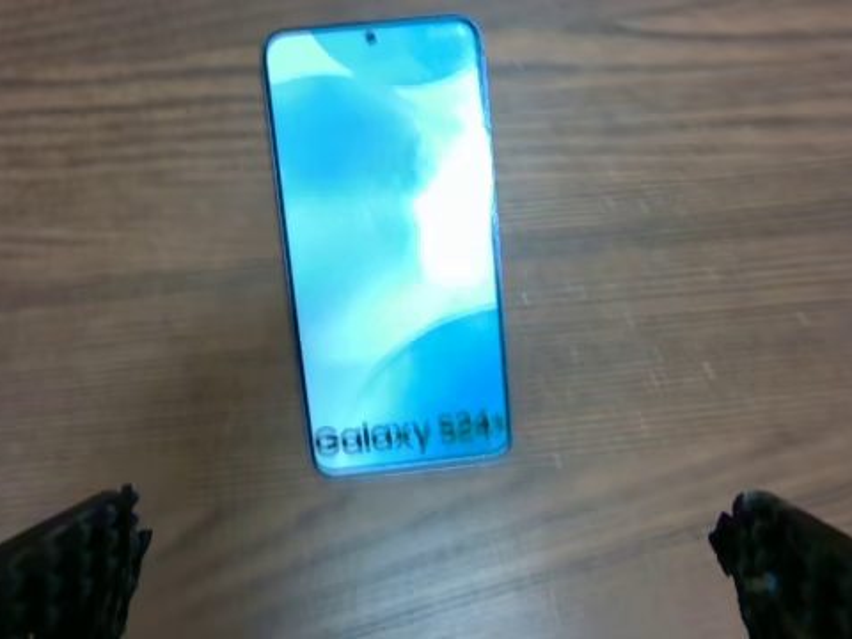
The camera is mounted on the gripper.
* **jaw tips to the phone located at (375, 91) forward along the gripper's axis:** 14 centimetres
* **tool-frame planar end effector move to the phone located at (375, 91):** left: 1 centimetre and up: 6 centimetres
